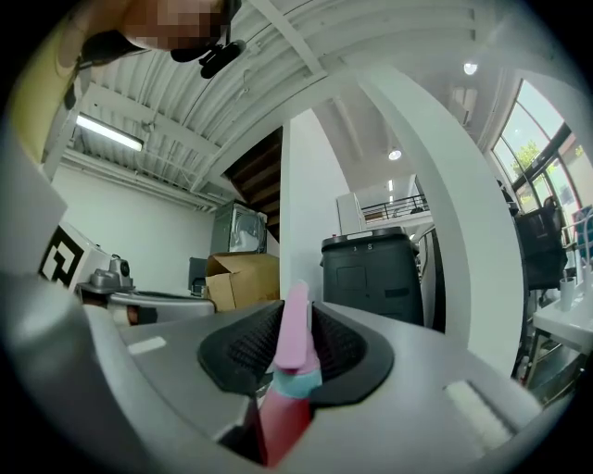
does point (320, 146) sit closer to the lens than point (422, 202) does yes
Depth reading at point (257, 159)? 1.8 m
Please compute the straight-line distance between point (422, 202) and point (184, 198). 7.0 m
Which has the lower depth value, point (364, 285) or point (262, 202)? point (364, 285)
Length of the straight line joining point (364, 285) and point (197, 267)? 3.0 m
So how far away from us is point (197, 267) in this picture? 2.4 m
Give the 3D distance separating point (257, 159) and point (262, 202). 0.8 m
camera to point (184, 198) distance pls 2.3 m
